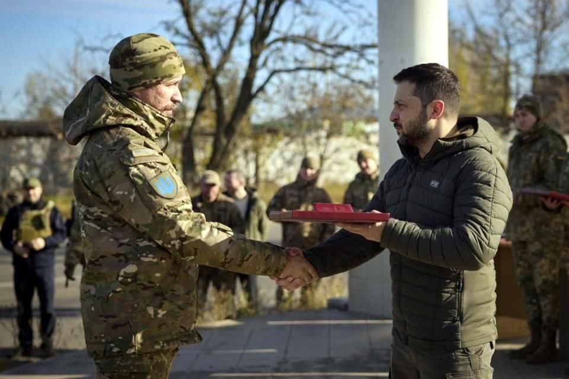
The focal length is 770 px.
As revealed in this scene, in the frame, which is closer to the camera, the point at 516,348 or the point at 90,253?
the point at 90,253

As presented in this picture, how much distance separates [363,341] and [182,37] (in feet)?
35.7

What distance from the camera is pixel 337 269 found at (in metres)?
3.90

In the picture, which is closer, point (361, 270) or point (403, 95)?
point (403, 95)

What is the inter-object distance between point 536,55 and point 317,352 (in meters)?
24.5

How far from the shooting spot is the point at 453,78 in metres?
3.52

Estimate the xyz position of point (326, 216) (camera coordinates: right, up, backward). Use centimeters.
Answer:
(18, -12, -334)

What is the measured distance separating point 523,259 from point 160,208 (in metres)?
4.49

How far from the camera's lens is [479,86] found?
33000mm

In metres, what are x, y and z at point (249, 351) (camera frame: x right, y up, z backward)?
(-0.33, -1.54, -7.33)

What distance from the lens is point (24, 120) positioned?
23797mm

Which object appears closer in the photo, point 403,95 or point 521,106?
point 403,95

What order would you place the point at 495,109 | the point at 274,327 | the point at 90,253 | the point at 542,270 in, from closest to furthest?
the point at 90,253, the point at 542,270, the point at 274,327, the point at 495,109

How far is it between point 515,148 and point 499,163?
3760 mm

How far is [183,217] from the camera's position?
3402 millimetres

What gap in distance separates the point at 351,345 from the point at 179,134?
14.0 m

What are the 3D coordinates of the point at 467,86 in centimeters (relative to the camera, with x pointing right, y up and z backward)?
(841, 473, -3550)

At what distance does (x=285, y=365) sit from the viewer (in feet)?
22.2

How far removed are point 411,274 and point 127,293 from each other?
1273mm

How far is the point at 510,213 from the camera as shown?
22.6ft

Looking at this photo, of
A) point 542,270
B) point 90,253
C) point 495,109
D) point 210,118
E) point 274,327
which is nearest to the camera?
point 90,253

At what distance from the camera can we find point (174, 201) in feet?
11.1

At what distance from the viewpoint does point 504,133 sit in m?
25.5
